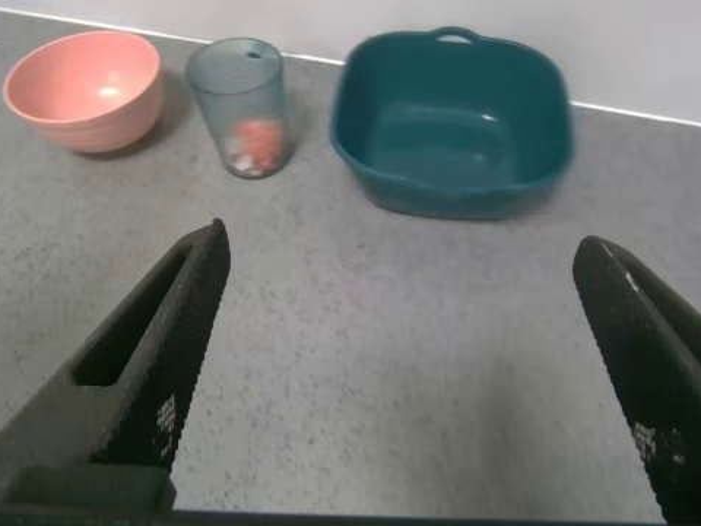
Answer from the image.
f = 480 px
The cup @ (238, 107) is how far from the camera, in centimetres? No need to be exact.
Approximately 41 centimetres.
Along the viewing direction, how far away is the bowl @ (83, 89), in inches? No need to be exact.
The depth is 20 inches.
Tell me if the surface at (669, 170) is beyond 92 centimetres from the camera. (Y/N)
N
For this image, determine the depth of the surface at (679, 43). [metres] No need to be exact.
Looks like 0.46 metres.
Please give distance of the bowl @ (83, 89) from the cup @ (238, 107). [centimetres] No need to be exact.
approx 23 centimetres
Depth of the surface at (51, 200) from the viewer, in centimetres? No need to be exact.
About 47 centimetres from the camera.
